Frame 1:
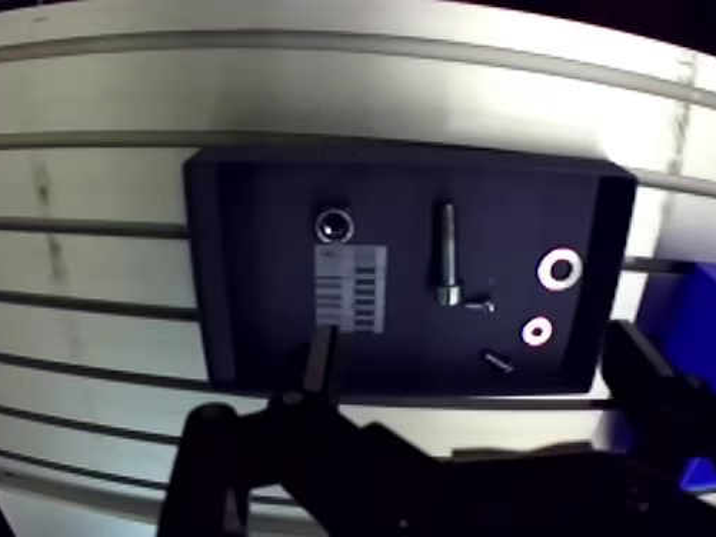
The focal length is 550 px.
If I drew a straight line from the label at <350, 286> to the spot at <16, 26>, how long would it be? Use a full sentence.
The vector from the label at <350, 286> to the spot at <16, 26> has a length of 234 millimetres.

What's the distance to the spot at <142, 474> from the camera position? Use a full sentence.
The spot at <142, 474> has a depth from the camera of 357 millimetres.

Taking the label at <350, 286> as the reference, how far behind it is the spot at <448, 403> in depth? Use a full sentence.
The depth gap between the label at <350, 286> and the farther spot at <448, 403> is 43 millimetres.

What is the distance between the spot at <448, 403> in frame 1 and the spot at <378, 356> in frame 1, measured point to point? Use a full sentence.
Measured point to point, the spot at <448, 403> in frame 1 and the spot at <378, 356> in frame 1 are 61 millimetres apart.

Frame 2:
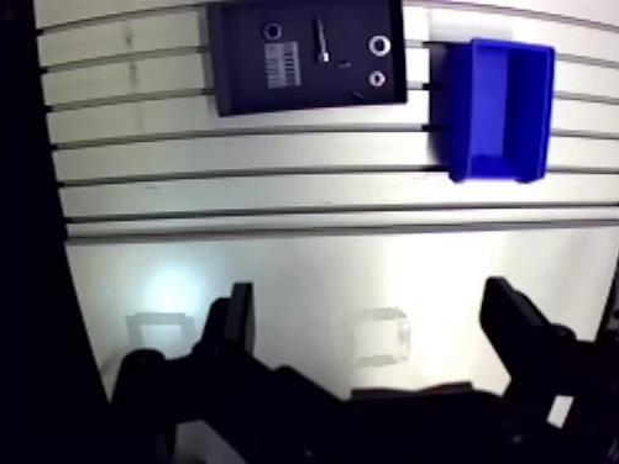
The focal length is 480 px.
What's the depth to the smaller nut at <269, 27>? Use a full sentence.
The smaller nut at <269, 27> is at a depth of 481 millimetres.

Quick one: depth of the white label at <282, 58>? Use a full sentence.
From the lens, the white label at <282, 58> is about 501 millimetres away.

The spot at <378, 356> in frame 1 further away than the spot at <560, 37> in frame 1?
yes

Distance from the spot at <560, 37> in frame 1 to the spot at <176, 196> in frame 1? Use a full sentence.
distance from the spot at <176, 196> in frame 1 to the spot at <560, 37> in frame 1 is roughly 207 millimetres

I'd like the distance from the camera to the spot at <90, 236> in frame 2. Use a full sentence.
Looking through the camera, the spot at <90, 236> in frame 2 is about 577 millimetres away.

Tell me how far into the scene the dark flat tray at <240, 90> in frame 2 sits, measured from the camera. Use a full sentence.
Relative to the camera, the dark flat tray at <240, 90> in frame 2 sits at a depth of 513 millimetres.

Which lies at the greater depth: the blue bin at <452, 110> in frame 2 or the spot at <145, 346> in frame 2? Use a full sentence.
As for the blue bin at <452, 110> in frame 2 and the spot at <145, 346> in frame 2, the farther away is the spot at <145, 346> in frame 2.

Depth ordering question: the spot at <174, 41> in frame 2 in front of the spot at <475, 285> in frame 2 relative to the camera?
yes

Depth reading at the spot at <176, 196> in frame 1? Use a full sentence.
The depth at the spot at <176, 196> in frame 1 is 271 millimetres.

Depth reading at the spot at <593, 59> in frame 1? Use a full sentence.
From the lens, the spot at <593, 59> in frame 1 is about 236 millimetres away.

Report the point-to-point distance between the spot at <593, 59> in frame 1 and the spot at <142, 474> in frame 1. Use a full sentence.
The direct distance between the spot at <593, 59> in frame 1 and the spot at <142, 474> in frame 1 works out to 390 millimetres.

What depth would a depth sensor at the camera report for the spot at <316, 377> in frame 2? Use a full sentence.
Measured from the camera, the spot at <316, 377> in frame 2 is 666 millimetres away.

